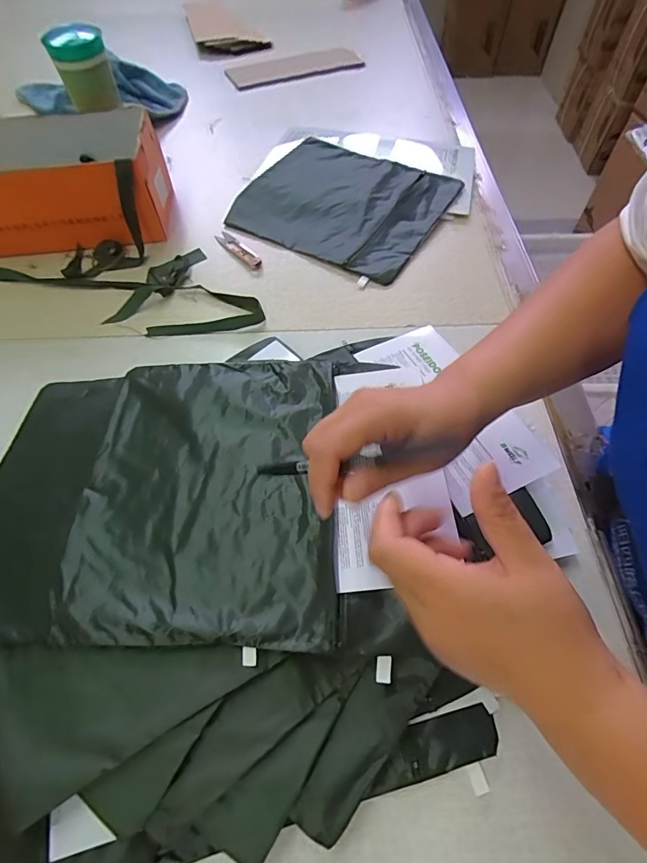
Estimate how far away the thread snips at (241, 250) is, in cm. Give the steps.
Opposite edges: (219, 234), (260, 268)
True span ≈ 7.2 cm
Apparent span = sqrt((260 - 219)^2 + (268 - 234)^2) = 53 px
Focal length ≈ 440 px
Depth = focal length * true span / apparent span = 440 * 7.2 / 53 = 59.8 cm
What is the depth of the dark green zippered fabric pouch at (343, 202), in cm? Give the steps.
Opposite edges: (225, 223), (463, 183)
True span ≈ 35.9 cm
Apparent span = sqrt((463 - 225)^2 + (223 - 183)^2) = 241 px
Depth = focal length * true span / apparent span = 440 * 35.9 / 241 = 65.5 cm
